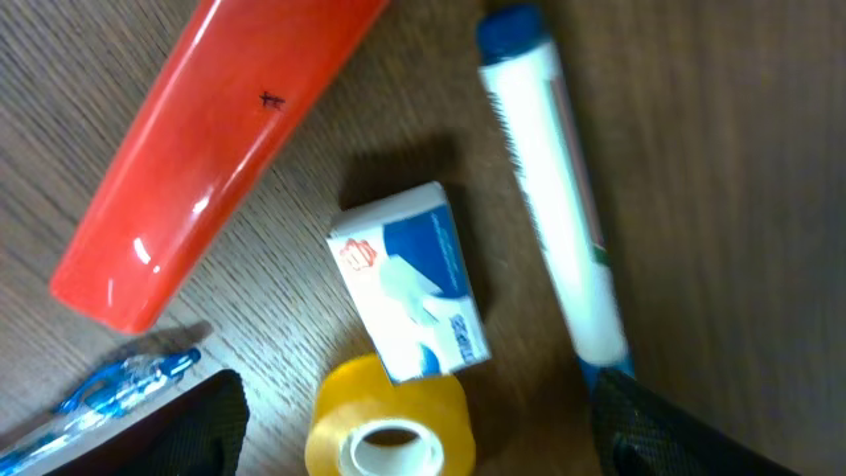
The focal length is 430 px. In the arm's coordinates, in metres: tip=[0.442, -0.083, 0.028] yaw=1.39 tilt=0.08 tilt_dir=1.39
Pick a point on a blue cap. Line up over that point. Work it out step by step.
Blue cap: pixel (509, 32)
Spot straight below the gripper: (413, 326)
Offset right in the picture ≈ 0.020 m
Offset up in the picture ≈ 0.072 m
Picture right, in the arm's axes = (cos(yaw), sin(yaw)) = (cos(1.39), sin(1.39)) = (0.180, 0.984)
Picture up, in the arm's axes = (-sin(yaw), cos(yaw)) = (-0.984, 0.180)
Move = offset right × picture right + offset up × picture up = 0.020 × (0.180, 0.984) + 0.072 × (-0.984, 0.180) = (-0.067, 0.033) m
Target = tip + move = (0.442, -0.083) + (-0.067, 0.033) = (0.375, -0.050) m
Distance to move = √((-0.067)² + 0.033²) = 0.075 m
Lined up already (within 0.02 m)? 0.075 ≥ 0.02, so no
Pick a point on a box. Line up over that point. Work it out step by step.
Box: pixel (391, 239)
Spot straight below the gripper: (413, 326)
Offset right in the picture ≈ -0.006 m
Offset up in the picture ≈ 0.025 m
Picture right, in the arm's axes = (cos(yaw), sin(yaw)) = (cos(1.39), sin(1.39)) = (0.180, 0.984)
Picture up, in the arm's axes = (-sin(yaw), cos(yaw)) = (-0.984, 0.180)
Move = offset right × picture right + offset up × picture up = -0.006 × (0.180, 0.984) + 0.025 × (-0.984, 0.180) = (-0.026, -0.001) m
Target = tip + move = (0.442, -0.083) + (-0.026, -0.001) = (0.416, -0.084) m
Distance to move = √((-0.026)² + (-0.001)²) = 0.026 m
Lined up already (within 0.02 m)? 0.026 ≥ 0.02, so no
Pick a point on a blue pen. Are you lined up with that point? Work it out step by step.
Blue pen: pixel (136, 378)
Spot straight below the gripper: (413, 326)
Offset right in the picture ≈ -0.083 m
Offset up in the picture ≈ -0.023 m
Picture right, in the arm's axes = (cos(yaw), sin(yaw)) = (cos(1.39), sin(1.39)) = (0.180, 0.984)
Picture up, in the arm's axes = (-sin(yaw), cos(yaw)) = (-0.984, 0.180)
Move = offset right × picture right + offset up × picture up = -0.083 × (0.180, 0.984) + (-0.023) × (-0.984, 0.180) = (0.008, -0.086) m
Target = tip + move = (0.442, -0.083) + (0.008, -0.086) = (0.450, -0.169) m
Distance to move = √(0.008² + (-0.086)²) = 0.086 m
Lined up (within 0.02 m)? 0.086 ≥ 0.02, so no
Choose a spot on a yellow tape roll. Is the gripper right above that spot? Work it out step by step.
Yellow tape roll: pixel (365, 407)
Spot straight below the gripper: (413, 326)
Offset right in the picture ≈ -0.014 m
Offset up in the picture ≈ -0.028 m
Picture right, in the arm's axes = (cos(yaw), sin(yaw)) = (cos(1.39), sin(1.39)) = (0.180, 0.984)
Picture up, in the arm's axes = (-sin(yaw), cos(yaw)) = (-0.984, 0.180)
Move = offset right × picture right + offset up × picture up = -0.014 × (0.180, 0.984) + (-0.028) × (-0.984, 0.180) = (0.025, -0.019) m
Target = tip + move = (0.442, -0.083) + (0.025, -0.019) = (0.467, -0.102) m
Distance to move = √(0.025² + (-0.019)²) = 0.031 m
Lined up (within 0.02 m)? 0.031 ≥ 0.02, so no
